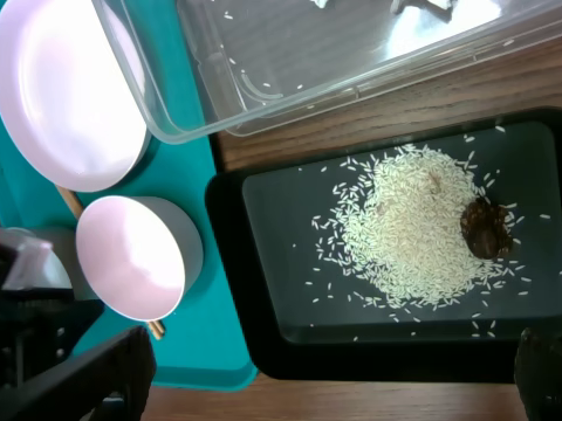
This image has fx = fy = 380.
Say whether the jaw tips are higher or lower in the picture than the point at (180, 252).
Lower.
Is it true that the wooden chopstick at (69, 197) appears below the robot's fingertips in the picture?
No.
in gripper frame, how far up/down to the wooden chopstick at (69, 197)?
Down: 8.2 centimeters.
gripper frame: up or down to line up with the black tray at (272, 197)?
Down.
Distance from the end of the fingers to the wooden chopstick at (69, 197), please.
41.3 centimeters.
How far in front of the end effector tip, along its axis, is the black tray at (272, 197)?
23.3 centimeters.
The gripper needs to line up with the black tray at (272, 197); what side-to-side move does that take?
Left: 5.4 centimeters.
